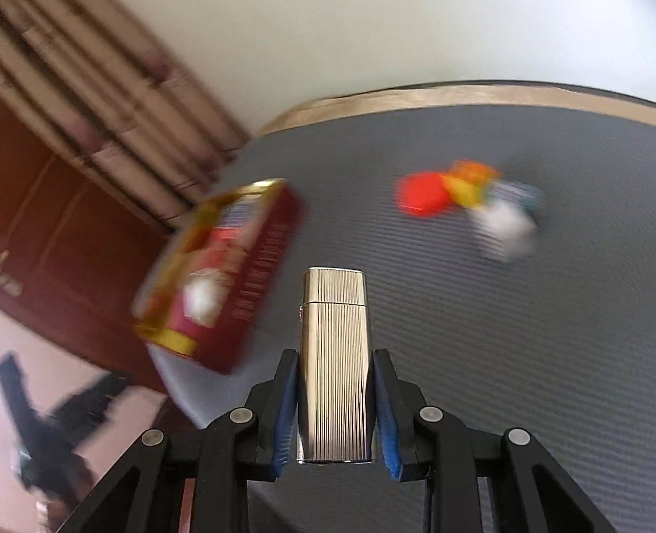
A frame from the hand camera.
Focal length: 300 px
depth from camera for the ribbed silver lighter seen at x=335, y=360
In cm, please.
The ribbed silver lighter seen at x=335, y=360 sits about 10.4 cm away.
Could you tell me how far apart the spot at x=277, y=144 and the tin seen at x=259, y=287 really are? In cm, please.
Close to 38.4 cm.
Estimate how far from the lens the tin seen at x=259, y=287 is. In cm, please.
32.9 cm, roughly.
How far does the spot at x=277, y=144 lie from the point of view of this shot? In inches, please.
The depth is 23.3 in.
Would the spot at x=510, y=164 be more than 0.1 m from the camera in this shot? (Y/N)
Y
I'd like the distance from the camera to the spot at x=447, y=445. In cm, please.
Its depth is about 6.2 cm.
